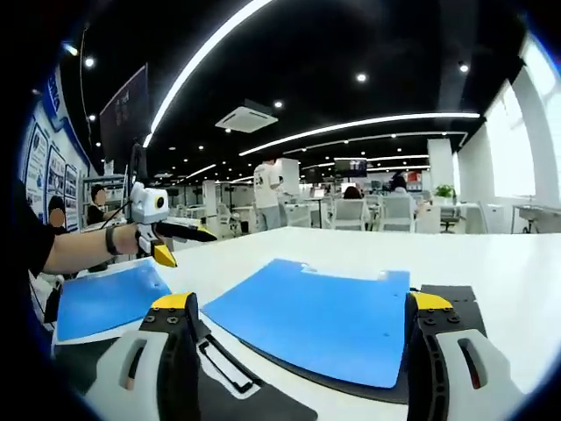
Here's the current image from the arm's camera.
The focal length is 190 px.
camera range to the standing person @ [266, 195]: 2.64 m
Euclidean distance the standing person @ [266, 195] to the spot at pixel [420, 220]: 2.43 m
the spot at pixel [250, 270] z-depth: 0.47 m
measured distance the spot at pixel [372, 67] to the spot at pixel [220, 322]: 3.26 m
